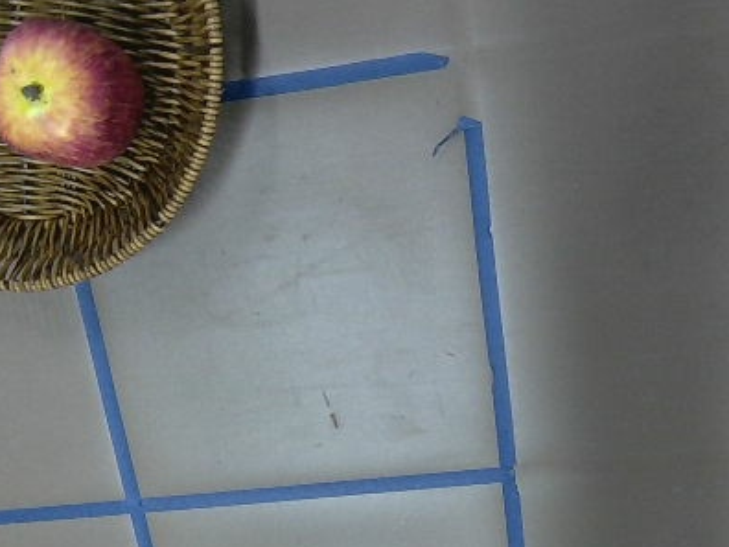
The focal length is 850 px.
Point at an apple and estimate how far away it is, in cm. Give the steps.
Location: (65, 87)
Endpoints: (47, 161), (86, 27)
Size in pixels = sqrt((86 - 47)^2 + (161 - 27)^2) = 140 px
Real size: about 6.8 cm
Distance from the camera = focal length * real size / size in pixels = 850 * 6.8 / 140 = 41.3 cm
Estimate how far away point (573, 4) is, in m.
0.440
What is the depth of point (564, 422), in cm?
50.3
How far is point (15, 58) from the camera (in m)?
0.405
